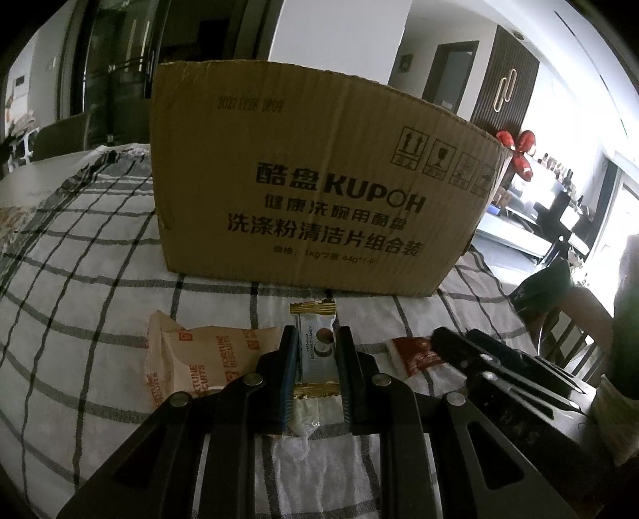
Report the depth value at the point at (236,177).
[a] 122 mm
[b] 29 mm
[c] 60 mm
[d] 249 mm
[a]
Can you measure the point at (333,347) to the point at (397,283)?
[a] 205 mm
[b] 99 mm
[b]
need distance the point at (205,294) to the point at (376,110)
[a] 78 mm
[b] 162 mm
[b]
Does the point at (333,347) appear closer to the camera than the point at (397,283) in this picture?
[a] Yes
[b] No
[a]
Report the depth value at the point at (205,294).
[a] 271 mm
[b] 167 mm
[b]
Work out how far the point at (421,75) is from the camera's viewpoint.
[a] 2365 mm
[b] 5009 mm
[a]
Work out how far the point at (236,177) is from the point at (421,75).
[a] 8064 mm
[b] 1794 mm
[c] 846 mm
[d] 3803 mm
[d]
